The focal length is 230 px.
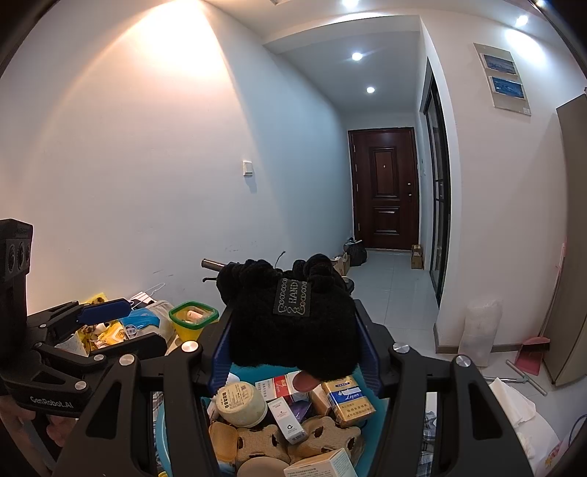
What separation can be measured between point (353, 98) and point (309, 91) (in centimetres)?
100.3

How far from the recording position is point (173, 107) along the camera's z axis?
785mm

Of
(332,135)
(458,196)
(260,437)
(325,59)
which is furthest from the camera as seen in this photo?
(332,135)

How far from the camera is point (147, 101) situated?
658 millimetres

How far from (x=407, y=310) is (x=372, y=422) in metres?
1.94

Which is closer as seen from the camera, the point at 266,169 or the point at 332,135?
the point at 266,169

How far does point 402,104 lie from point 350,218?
213.2 centimetres

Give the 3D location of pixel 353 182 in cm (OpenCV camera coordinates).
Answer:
(107.2, -110.6, 378.8)

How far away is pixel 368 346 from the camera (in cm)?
7.8

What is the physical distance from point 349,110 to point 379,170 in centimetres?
116.3

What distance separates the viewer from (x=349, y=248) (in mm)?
3186

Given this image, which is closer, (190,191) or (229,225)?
(190,191)

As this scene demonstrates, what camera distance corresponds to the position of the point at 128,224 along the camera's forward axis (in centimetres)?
69.3

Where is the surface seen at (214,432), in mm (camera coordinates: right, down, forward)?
(-104, 250, 210)

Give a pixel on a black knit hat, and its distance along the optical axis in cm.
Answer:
(294, 316), 9.2 cm

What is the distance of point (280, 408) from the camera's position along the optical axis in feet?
0.90

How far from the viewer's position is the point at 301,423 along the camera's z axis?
0.26 meters

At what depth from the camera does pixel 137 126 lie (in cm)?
65.2
